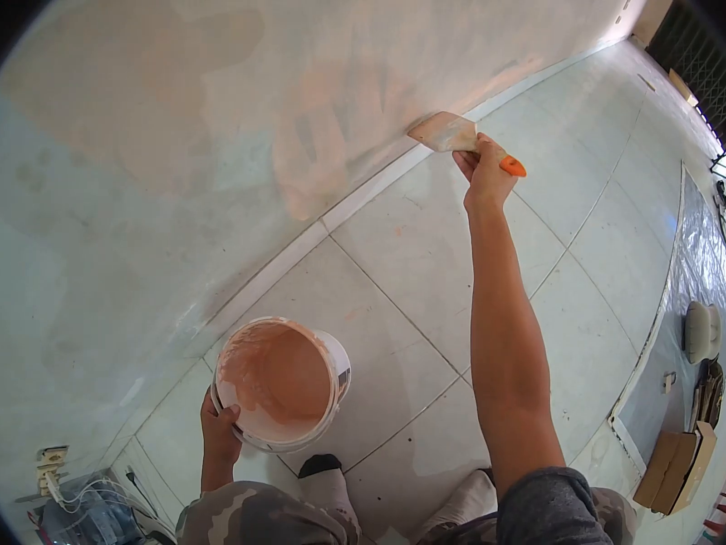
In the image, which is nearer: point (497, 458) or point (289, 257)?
point (497, 458)

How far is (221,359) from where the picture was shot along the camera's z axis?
35.5cm

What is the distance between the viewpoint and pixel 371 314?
1.795 feet

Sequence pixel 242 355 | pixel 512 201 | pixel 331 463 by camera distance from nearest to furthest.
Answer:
1. pixel 242 355
2. pixel 331 463
3. pixel 512 201

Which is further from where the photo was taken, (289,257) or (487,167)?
(289,257)

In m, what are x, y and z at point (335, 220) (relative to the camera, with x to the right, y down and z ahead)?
(-0.058, -0.110, 0.584)

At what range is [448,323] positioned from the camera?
1.753 ft

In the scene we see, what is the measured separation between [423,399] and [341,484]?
0.793 ft

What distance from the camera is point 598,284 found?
20.38 inches

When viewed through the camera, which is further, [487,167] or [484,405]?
[487,167]

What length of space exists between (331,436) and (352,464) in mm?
76

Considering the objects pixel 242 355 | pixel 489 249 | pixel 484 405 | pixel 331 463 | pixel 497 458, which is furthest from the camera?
pixel 331 463

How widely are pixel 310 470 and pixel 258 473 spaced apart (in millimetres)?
122

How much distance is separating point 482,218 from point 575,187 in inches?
20.57

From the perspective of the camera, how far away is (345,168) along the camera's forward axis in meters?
0.431

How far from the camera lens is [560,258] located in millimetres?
542

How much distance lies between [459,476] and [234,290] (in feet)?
1.918

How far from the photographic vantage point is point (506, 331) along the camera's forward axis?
0.863ft

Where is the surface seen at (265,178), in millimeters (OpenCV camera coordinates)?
(-121, -118, 322)

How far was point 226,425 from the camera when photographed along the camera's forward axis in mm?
313

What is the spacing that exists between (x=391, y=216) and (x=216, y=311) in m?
0.405

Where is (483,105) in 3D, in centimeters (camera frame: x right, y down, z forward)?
(30.8, -43.8, 58.6)

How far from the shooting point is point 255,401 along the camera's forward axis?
41.9 centimetres
